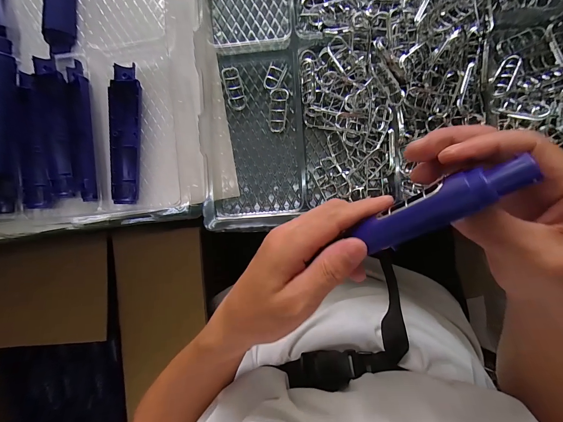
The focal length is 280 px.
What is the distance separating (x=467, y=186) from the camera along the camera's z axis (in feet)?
0.52

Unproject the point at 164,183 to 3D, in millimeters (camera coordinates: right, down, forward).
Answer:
(-149, -35, 355)

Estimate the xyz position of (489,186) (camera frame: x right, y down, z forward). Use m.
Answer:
(0.113, -0.013, 0.151)

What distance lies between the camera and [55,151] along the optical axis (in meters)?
0.35

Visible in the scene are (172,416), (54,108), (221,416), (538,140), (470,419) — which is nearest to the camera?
(538,140)

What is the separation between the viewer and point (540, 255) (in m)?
0.15

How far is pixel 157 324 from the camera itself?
0.67 meters

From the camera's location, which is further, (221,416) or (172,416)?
(172,416)

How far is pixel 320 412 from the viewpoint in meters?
0.24

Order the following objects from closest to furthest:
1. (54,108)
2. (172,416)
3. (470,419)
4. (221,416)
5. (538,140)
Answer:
(538,140), (470,419), (221,416), (172,416), (54,108)

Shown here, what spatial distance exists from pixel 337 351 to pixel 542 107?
1.122ft

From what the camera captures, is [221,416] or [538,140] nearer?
[538,140]

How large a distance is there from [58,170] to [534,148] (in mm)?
468

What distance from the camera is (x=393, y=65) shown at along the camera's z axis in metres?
0.31

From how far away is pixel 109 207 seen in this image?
346mm

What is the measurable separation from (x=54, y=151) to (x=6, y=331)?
59.8 centimetres

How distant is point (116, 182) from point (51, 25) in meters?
0.23

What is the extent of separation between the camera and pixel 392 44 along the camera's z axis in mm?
303

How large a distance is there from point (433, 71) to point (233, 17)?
0.25 metres

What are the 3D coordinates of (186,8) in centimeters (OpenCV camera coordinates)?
(-12.0, -25.8, 35.4)

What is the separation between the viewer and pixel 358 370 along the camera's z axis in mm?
282

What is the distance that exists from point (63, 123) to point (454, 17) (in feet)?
1.54

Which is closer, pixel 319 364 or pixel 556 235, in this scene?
pixel 556 235
